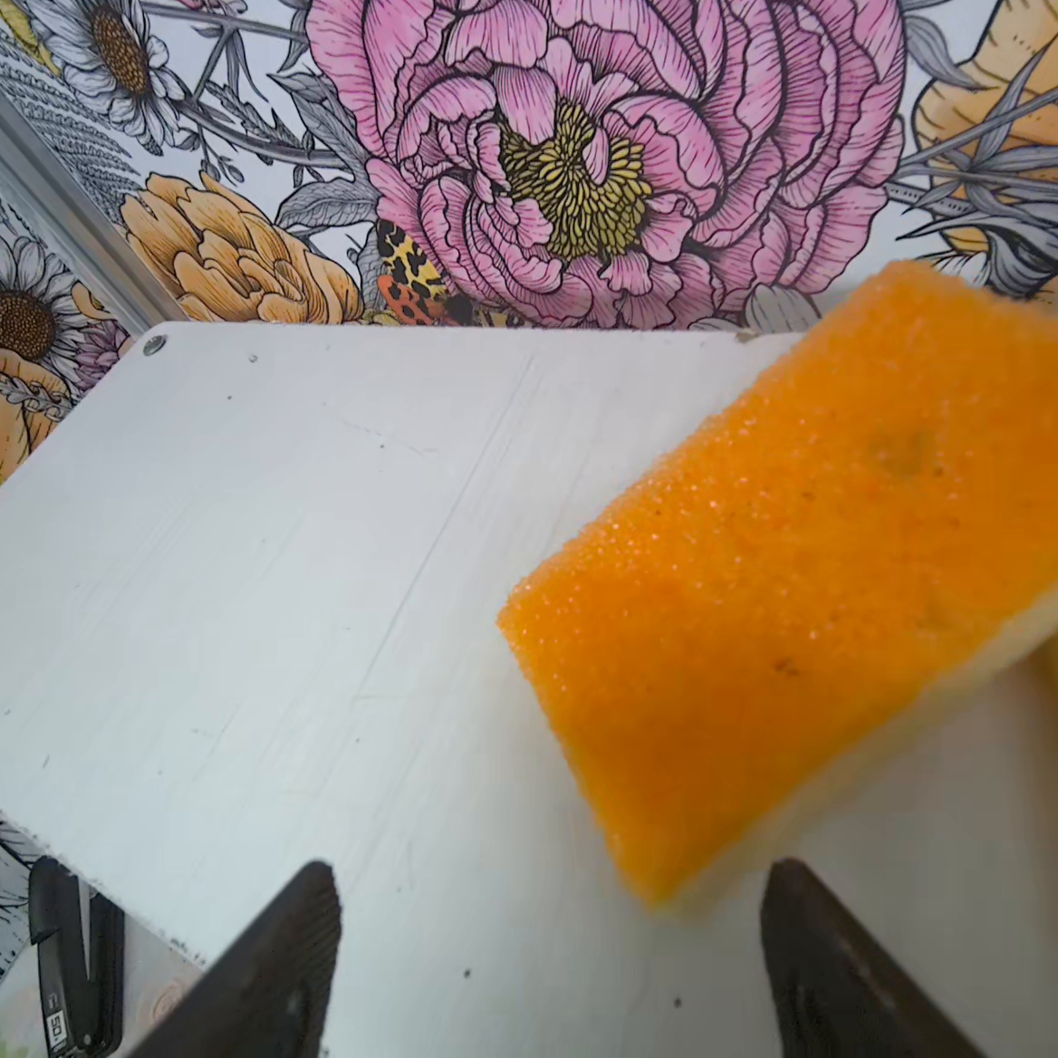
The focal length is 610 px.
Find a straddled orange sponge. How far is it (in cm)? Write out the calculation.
Pixel: (968, 452)
Endpoints: (750, 389), (978, 680)
Size in the image = sqrt((978 - 750)**2 + (680 - 389)**2) = 370 px
True size ~ 7.1 cm
Depth = focal length * true size / size in the image = 610 * 7.1 / 370 = 11.7 cm
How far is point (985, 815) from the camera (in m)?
0.107
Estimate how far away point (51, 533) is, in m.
0.245
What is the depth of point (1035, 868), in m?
0.101
